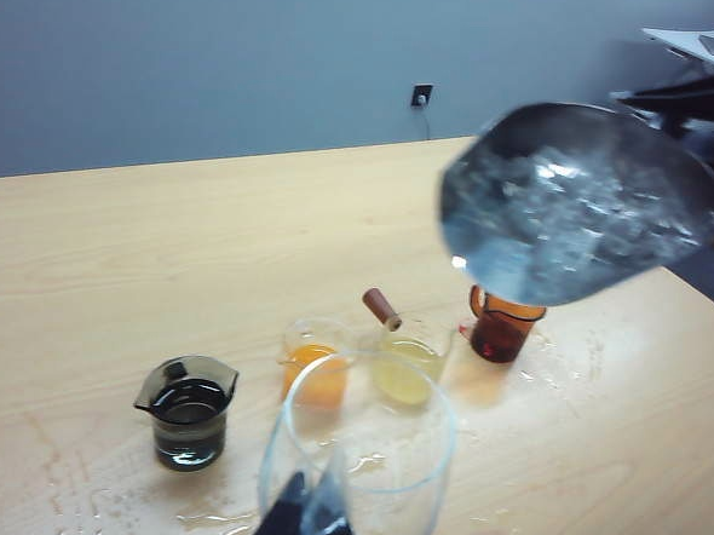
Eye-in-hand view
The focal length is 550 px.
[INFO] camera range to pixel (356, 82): 2.133 m
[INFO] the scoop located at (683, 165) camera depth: 0.285 m
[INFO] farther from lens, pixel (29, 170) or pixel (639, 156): Pixel (29, 170)
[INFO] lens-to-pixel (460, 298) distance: 0.602 m
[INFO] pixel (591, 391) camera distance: 0.520 m
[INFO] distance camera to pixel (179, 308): 0.516 m
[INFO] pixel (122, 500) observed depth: 0.365 m
